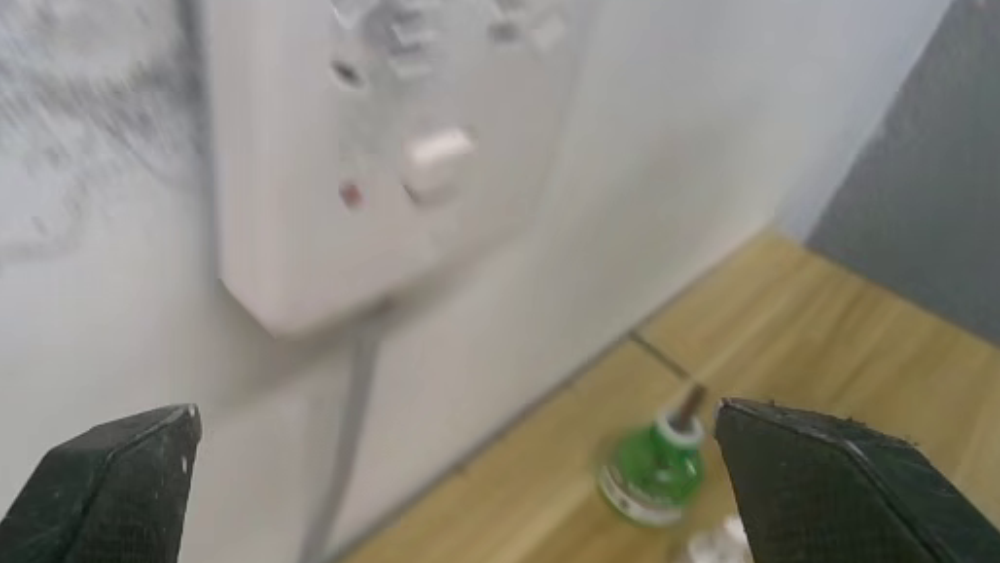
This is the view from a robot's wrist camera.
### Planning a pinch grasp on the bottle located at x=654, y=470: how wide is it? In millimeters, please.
Roughly 38 millimeters.

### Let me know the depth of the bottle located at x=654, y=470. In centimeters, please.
Roughly 36 centimeters.

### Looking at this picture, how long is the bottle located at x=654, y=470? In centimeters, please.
Roughly 6 centimeters.

